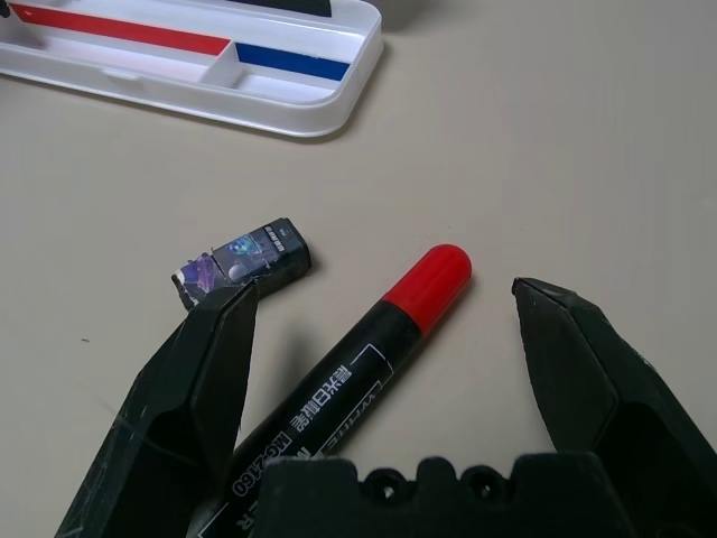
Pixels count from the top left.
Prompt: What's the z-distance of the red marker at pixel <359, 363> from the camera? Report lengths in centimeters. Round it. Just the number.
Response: 11

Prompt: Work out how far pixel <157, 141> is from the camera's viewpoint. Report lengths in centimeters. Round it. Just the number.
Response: 18

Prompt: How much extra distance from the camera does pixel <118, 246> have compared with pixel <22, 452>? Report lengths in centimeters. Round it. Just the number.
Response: 4

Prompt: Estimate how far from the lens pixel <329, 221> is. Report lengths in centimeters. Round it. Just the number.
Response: 16

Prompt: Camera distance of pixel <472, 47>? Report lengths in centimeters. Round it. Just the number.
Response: 22

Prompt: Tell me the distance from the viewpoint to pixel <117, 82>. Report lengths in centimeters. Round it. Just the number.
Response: 19

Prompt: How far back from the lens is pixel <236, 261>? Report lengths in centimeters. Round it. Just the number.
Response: 14

